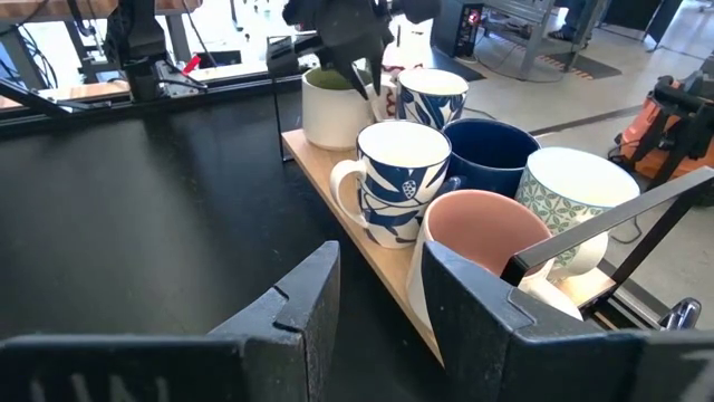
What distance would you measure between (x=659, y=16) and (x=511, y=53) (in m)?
1.524

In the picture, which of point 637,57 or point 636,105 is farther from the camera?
point 637,57

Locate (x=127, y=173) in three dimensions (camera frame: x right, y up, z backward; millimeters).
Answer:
(-325, 40, -519)

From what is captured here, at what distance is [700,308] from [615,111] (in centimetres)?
291.0

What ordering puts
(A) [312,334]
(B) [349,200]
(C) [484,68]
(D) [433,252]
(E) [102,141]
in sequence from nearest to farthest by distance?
(A) [312,334]
(D) [433,252]
(B) [349,200]
(E) [102,141]
(C) [484,68]

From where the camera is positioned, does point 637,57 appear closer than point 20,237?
No

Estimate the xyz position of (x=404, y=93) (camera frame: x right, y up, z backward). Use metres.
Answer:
(0.060, 0.126, -0.422)

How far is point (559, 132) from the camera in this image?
2354 mm

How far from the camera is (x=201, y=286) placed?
0.375 m

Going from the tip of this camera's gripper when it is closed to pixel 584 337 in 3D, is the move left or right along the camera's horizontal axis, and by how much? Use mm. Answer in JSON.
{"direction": "right", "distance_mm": 20}

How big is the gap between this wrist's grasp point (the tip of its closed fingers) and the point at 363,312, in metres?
0.265

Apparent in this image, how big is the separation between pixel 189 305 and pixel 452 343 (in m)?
0.332

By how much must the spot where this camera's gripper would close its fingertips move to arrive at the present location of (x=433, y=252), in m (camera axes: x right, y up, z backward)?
(0.012, 0.004, 0.009)

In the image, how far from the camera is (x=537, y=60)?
132.72 inches

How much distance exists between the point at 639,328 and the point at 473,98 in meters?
2.598

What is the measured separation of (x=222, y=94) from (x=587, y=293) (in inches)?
26.50

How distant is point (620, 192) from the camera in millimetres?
280

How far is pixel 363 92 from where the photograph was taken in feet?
1.365

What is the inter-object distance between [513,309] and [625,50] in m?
4.861

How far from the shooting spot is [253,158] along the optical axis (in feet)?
1.846

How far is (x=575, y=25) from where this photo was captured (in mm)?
3131

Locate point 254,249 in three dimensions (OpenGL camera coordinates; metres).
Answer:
(-0.112, -0.055, -0.416)

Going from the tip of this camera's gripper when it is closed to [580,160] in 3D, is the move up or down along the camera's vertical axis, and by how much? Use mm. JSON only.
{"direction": "up", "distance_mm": 54}

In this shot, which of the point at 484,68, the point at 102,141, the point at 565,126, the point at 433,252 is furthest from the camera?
the point at 484,68

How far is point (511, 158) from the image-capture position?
1.272 feet

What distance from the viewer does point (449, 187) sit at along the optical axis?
314 millimetres
